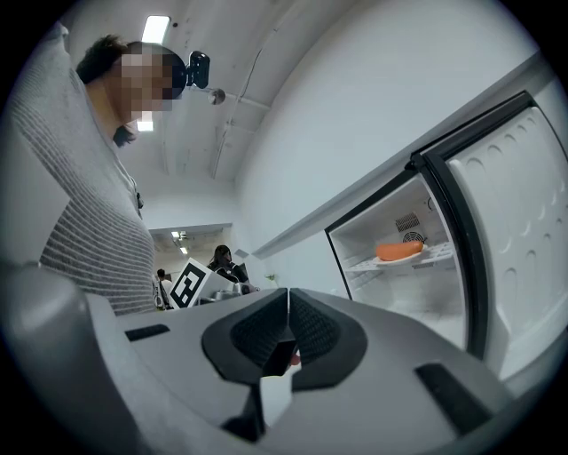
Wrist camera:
[request] Along the viewing direction, how far away is the spot at (227,117) in metres? No need to be exact. Digits only.
[reply] 1.5
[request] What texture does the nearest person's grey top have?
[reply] Ribbed knit
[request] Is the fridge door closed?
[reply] No, the fridge door is standing open.
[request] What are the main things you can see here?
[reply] A fridge, an orange item on a plate, people, a black-and-white marker and a gripper.
